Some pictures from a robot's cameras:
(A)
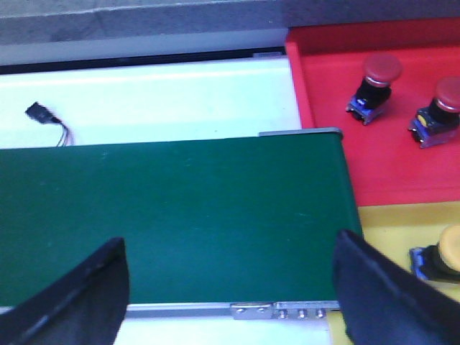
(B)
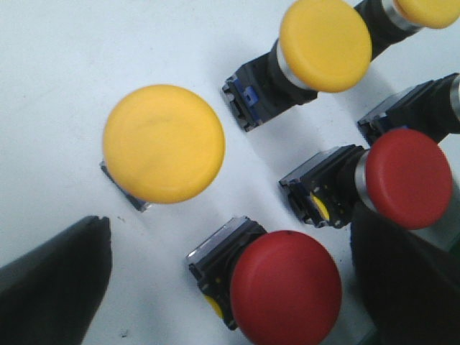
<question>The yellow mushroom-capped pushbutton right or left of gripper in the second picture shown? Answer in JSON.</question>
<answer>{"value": "right"}</answer>
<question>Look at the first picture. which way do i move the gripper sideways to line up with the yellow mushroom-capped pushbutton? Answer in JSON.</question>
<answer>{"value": "right"}</answer>
